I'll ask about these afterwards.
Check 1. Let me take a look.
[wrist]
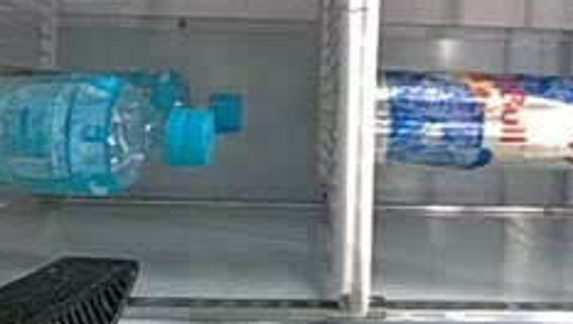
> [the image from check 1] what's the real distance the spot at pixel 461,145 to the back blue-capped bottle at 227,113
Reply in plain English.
approx 198 millimeters
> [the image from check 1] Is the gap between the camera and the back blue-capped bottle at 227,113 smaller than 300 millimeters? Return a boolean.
False
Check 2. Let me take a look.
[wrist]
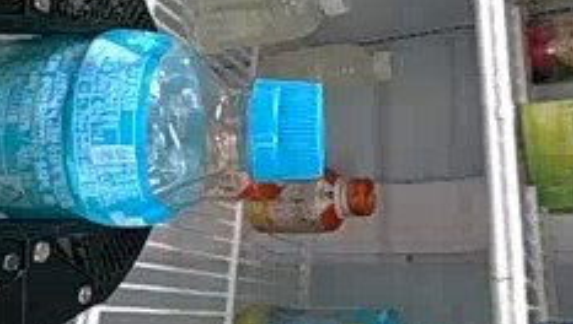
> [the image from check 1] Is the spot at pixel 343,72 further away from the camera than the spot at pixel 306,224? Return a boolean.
False
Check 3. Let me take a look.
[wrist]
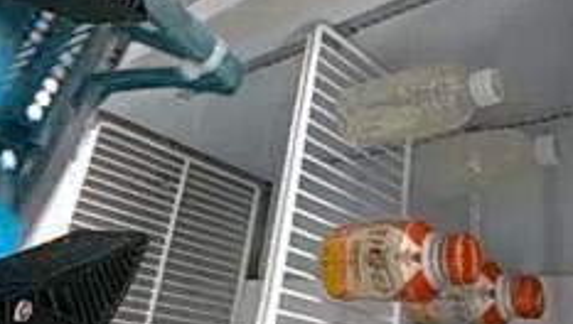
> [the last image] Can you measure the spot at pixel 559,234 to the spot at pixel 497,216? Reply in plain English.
That's roughly 82 millimeters.
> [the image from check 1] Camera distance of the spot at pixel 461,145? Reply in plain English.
Looks like 263 millimeters.
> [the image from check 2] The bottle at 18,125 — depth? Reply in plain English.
That's 145 millimeters.
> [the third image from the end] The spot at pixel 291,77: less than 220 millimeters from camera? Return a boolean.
False
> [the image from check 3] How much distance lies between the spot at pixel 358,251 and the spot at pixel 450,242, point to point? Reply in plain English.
About 75 millimeters apart.
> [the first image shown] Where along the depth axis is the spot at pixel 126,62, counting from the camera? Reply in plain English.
That's 555 millimeters.
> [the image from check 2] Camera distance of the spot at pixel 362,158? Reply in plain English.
Looks like 699 millimeters.
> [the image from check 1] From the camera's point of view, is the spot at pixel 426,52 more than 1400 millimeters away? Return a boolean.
False
